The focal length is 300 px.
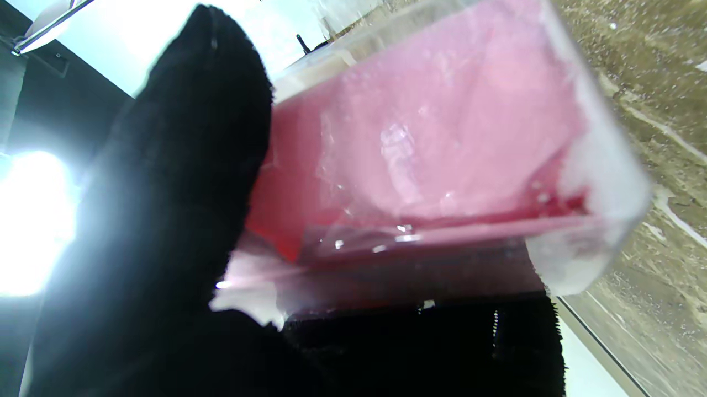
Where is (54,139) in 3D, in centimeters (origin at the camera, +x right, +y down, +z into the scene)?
(-235.8, -49.9, 231.0)

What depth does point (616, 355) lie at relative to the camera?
349mm

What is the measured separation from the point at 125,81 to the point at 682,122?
12.236 feet

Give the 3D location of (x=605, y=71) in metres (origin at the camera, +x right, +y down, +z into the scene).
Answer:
(0.119, -0.063, 0.143)

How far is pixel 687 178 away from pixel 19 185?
8.853 ft

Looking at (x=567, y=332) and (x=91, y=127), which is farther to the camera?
(x=91, y=127)

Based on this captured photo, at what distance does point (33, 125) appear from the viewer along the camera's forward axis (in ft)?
7.23

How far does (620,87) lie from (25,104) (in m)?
3.38

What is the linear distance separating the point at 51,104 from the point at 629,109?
11.362 ft

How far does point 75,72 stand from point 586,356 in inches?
148.93

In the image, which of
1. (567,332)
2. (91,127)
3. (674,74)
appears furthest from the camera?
(91,127)

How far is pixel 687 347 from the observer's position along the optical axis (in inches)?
8.40

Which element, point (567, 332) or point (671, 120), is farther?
point (567, 332)

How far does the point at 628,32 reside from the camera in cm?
12.3

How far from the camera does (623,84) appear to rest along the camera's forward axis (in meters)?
0.14

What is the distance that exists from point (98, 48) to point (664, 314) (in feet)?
12.28

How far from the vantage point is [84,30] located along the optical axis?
248.4 cm

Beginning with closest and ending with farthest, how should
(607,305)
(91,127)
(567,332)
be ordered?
(607,305) < (567,332) < (91,127)

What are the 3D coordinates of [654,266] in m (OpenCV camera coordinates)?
(0.194, 0.041, 0.194)

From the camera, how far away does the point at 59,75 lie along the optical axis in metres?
2.47

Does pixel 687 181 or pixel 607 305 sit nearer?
pixel 687 181

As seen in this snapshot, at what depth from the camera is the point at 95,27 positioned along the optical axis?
8.053 feet

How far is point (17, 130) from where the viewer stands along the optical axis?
2098 mm
